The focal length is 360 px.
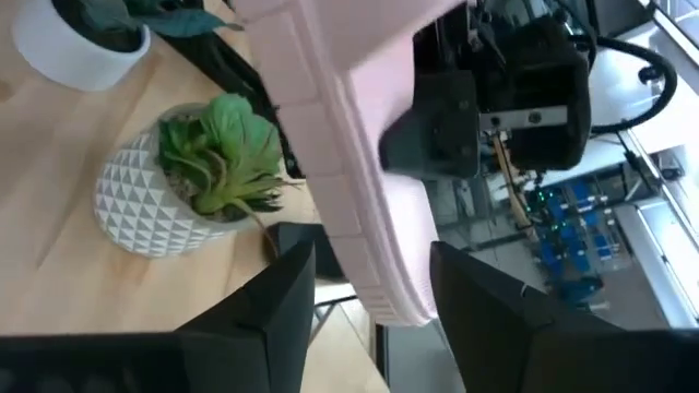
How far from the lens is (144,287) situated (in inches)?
14.74

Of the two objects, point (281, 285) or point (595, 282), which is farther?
point (595, 282)

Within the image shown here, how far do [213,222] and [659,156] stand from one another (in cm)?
551.4

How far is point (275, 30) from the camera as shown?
0.101 meters

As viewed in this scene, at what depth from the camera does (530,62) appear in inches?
7.62

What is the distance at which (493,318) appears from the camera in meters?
0.072

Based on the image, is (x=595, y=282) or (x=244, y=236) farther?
(x=595, y=282)

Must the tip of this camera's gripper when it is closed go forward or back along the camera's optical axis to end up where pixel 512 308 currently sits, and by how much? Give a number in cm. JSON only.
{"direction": "back", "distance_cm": 4.2}

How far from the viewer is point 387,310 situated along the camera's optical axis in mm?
148

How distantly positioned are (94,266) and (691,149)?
5.703m

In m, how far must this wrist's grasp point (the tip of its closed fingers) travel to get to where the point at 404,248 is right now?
0.027

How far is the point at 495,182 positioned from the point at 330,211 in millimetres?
3884

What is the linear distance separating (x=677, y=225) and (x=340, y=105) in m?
5.670

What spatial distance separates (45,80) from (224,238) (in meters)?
0.257

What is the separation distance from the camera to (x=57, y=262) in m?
0.320

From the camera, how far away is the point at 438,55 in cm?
22.2

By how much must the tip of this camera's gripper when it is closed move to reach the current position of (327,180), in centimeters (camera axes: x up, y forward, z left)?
(2.3, 1.3, 1.7)

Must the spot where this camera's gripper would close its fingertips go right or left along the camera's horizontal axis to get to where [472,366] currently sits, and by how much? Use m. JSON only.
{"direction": "right", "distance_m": 0.019}

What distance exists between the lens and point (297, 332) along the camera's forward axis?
7.9cm

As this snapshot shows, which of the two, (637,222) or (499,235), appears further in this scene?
(637,222)

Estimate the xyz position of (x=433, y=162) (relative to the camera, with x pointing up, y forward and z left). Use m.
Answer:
(0.017, 0.182, -0.044)

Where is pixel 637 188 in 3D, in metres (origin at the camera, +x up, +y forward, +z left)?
(0.075, 4.244, -3.500)

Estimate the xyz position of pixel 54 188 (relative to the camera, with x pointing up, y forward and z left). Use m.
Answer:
(0.006, 0.337, 0.279)

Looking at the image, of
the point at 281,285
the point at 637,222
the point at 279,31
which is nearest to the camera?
the point at 281,285

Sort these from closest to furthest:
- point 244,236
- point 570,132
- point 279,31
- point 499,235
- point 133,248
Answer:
point 279,31 → point 570,132 → point 133,248 → point 244,236 → point 499,235

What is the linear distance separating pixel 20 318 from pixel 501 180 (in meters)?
3.873

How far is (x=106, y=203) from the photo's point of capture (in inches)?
13.26
